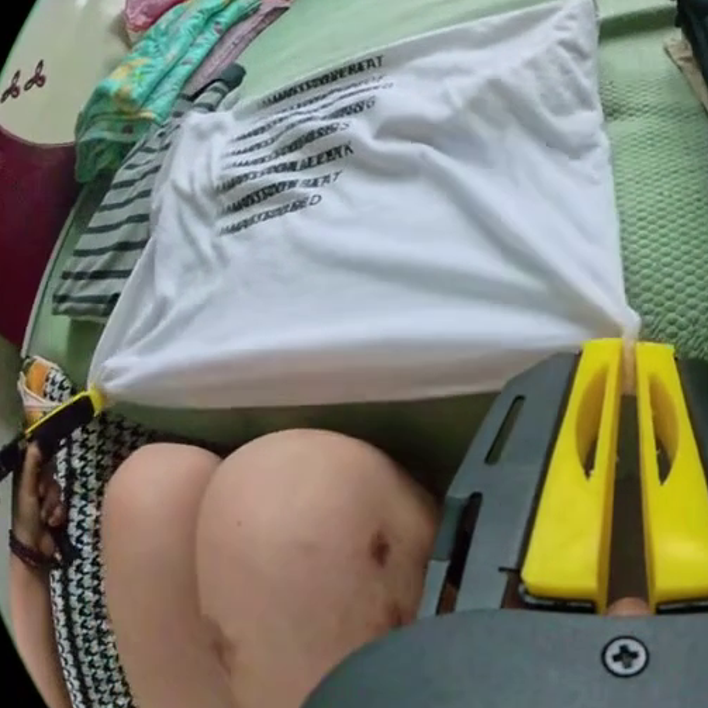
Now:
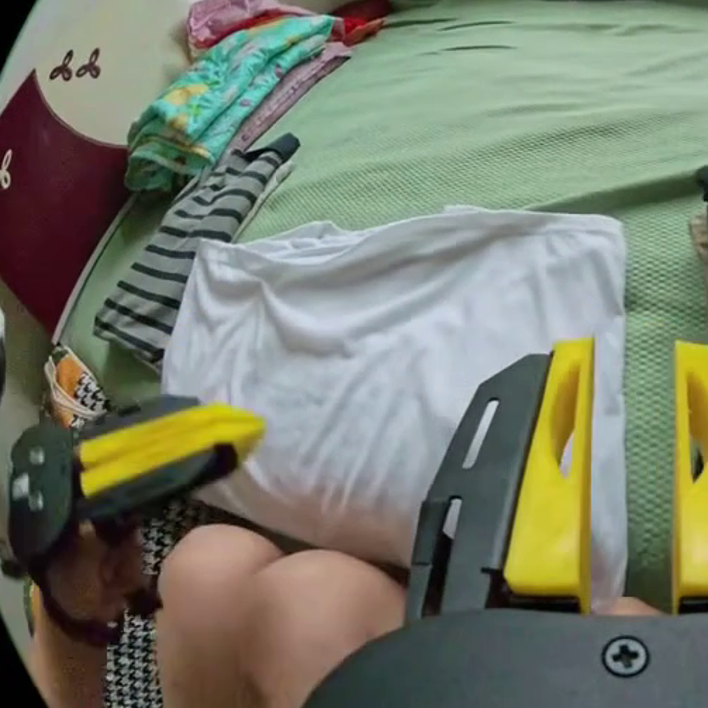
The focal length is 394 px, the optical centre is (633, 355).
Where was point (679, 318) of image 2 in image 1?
[667, 119]
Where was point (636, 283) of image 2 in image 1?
[616, 95]
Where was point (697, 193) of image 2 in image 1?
[669, 24]
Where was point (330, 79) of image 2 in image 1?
[270, 28]
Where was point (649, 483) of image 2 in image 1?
[666, 266]
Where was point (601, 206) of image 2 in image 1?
hidden
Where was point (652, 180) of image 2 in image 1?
[620, 15]
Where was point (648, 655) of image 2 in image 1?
on the gripper
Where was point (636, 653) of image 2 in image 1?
on the gripper
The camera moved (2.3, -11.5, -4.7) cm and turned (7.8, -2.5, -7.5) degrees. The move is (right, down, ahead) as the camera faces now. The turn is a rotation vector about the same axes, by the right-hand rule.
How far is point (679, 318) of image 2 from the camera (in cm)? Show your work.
In image 1: (667, 119)
Lens distortion: too large to triangulate
Depth by eye ~ 36.1 cm
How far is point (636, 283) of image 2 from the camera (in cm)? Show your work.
In image 1: (616, 95)
Lens distortion: too large to triangulate
Depth by eye ~ 37.6 cm
